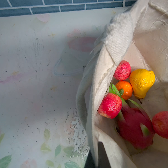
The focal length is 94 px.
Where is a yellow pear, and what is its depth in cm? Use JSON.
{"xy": [142, 82], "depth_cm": 24.0}
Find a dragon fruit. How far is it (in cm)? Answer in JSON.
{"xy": [134, 126], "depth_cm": 20.5}
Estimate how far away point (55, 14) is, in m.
0.41
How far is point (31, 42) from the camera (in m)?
0.36
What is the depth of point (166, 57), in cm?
23.0
